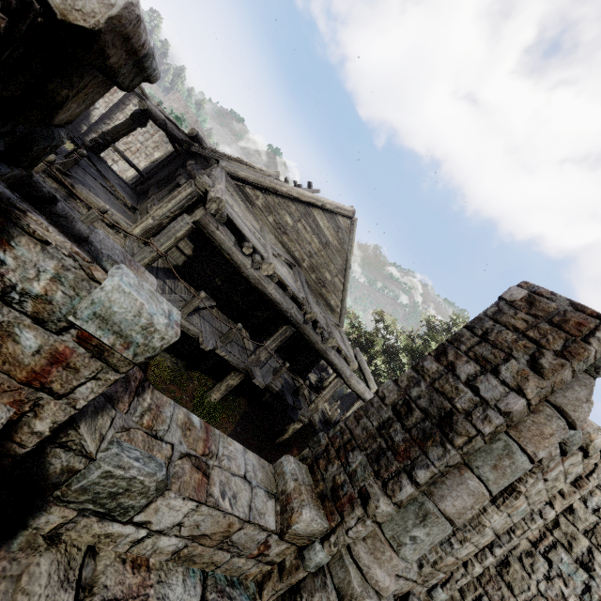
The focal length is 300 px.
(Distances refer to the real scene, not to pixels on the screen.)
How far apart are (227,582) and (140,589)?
3.96ft

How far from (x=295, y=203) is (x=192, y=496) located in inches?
366

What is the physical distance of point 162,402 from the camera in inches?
118

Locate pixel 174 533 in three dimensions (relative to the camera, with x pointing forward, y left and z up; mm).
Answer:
(2885, 1213, -2240)

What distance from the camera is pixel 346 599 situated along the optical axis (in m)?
3.32

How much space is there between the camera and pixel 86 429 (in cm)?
214

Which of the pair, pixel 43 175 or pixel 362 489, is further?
pixel 43 175

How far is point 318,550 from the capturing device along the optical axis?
11.9ft

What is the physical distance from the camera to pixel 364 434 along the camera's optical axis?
14.1ft

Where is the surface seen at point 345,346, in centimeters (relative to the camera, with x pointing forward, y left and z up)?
(1326, -197, -201)

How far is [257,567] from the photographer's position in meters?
3.69

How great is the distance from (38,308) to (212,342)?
705 cm

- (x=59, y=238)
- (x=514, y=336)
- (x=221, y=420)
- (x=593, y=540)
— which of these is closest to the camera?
(x=59, y=238)

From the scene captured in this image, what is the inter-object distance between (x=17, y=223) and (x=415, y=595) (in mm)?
8866

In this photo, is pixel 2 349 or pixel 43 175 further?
pixel 43 175

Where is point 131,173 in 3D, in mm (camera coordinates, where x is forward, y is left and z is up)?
(19859, 11140, 8409)

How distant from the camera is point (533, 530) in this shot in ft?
21.6

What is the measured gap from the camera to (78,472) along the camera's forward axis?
2.22 metres

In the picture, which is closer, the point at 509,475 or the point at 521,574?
the point at 509,475

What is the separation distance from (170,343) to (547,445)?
4376 mm

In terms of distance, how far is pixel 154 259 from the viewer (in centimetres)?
697

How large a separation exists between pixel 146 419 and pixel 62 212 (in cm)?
184

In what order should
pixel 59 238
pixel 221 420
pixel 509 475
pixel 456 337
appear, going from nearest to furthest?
1. pixel 59 238
2. pixel 509 475
3. pixel 456 337
4. pixel 221 420
